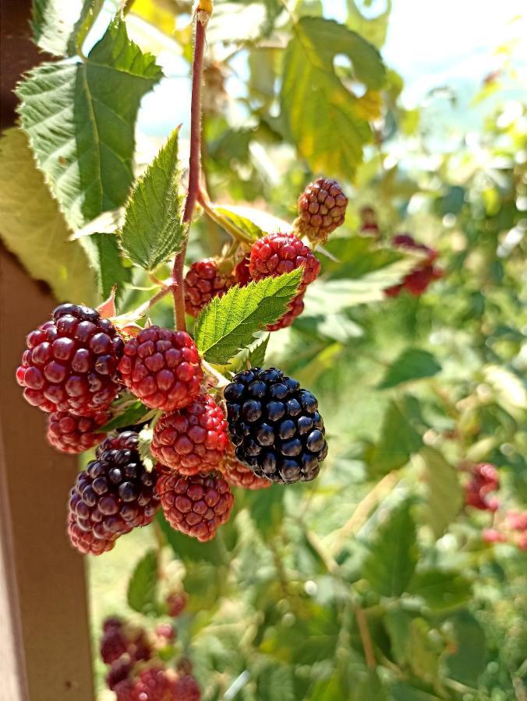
From the viewpoint of this photo, point x=227, y=343 is 21.1 cm away.
The depth of the reddish stem at x=191, y=163 is 22.1 cm.
The Euclidean distance from the reddish stem at x=191, y=163 to the berry cluster at x=274, y=254 measures 2.9 cm.
In this image, point x=5, y=589 is behind point x=275, y=442 by roughly 9.9 cm.
Along the camera's viewing axis, the berry cluster at x=274, y=254 is 22.0 cm out.
Seen from the camera, the green leaf at x=88, y=122 lies further off than point x=242, y=428 by about 3.2 cm.
